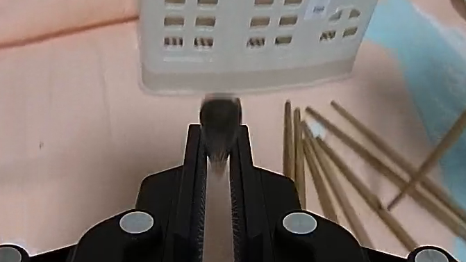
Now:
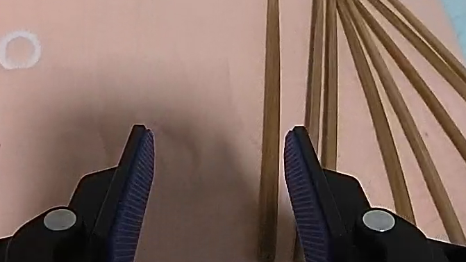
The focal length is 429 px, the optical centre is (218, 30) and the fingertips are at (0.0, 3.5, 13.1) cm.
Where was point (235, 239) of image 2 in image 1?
out of view
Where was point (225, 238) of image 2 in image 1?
out of view
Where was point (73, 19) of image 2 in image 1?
[60, 224]
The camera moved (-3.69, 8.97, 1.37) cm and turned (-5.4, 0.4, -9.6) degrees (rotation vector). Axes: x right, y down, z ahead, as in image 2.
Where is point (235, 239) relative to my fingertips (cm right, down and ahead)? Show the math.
In image 1: out of view, so can't triangulate
Depth by eye ≈ 17.0 cm
Right of the camera ≈ 0.7 cm
Down from the camera ≈ 9.1 cm
From the fingertips = (right, down, depth) - fingertips = (0.7, 9.1, 17.0) - (0.0, 3.5, 13.1) = (0.7, 5.6, 3.9) cm
Is that point where the fingertips would close? no
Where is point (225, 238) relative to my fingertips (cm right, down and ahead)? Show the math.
In image 1: out of view, so can't triangulate
Depth by eye ≈ 17.0 cm
Right of the camera ≈ 0.3 cm
Down from the camera ≈ 9.0 cm
From the fingertips = (right, down, depth) - fingertips = (0.3, 9.0, 17.0) - (0.0, 3.5, 13.1) = (0.3, 5.5, 3.9) cm
Is that point where the fingertips would close? no
